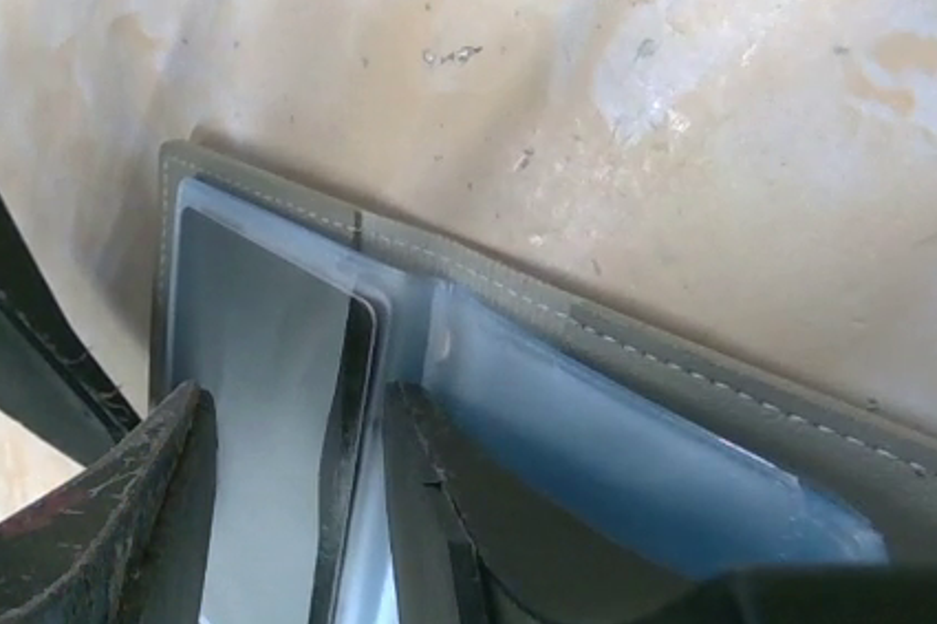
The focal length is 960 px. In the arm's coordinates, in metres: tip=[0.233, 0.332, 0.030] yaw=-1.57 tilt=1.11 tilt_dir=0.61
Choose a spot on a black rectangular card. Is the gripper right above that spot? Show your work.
Black rectangular card: pixel (265, 393)
Spot straight below the gripper: (355, 392)
Error right in the picture ≈ -0.024 m
Error up in the picture ≈ -0.004 m
Picture right, in the arm's axes = (cos(yaw), sin(yaw)) = (cos(-1.57), sin(-1.57)) = (0.001, -1.000)
Picture up, in the arm's axes = (-sin(yaw), cos(yaw)) = (1.000, 0.001)
Move = error right × picture right + error up × picture up = -0.024 × (0.001, -1.000) + (-0.004) × (1.000, 0.001) = (-0.004, 0.024) m
Goal = tip + move = (0.233, 0.332) + (-0.004, 0.024) = (0.229, 0.356) m
Length of the move = √((-0.004)² + 0.024²) = 0.024 m
Lined up (within 0.02 m)? 0.024 ≥ 0.02, so no
